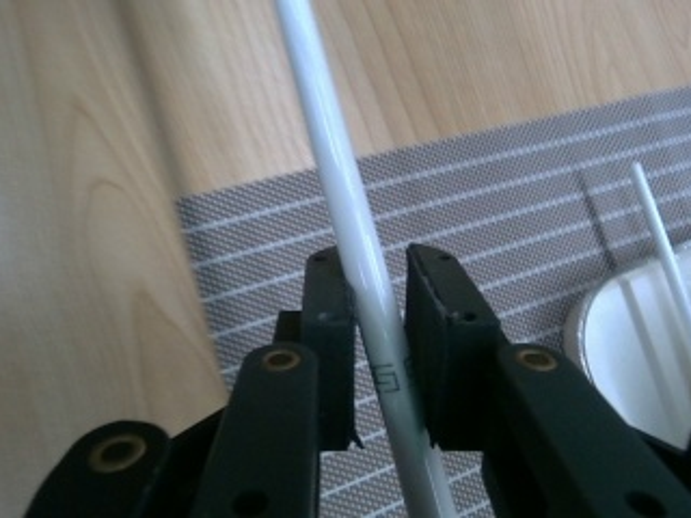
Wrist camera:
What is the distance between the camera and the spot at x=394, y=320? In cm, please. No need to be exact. It's 9 centimeters away.
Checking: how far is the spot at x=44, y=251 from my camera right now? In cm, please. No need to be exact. I'd estimate 15 centimeters.
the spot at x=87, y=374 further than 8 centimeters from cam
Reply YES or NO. YES
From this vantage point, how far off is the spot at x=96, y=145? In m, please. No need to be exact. I'd say 0.16 meters.
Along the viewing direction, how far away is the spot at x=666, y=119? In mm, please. The camera is 228 millimeters from the spot at x=666, y=119.
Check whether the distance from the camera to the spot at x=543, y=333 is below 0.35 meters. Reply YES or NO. YES
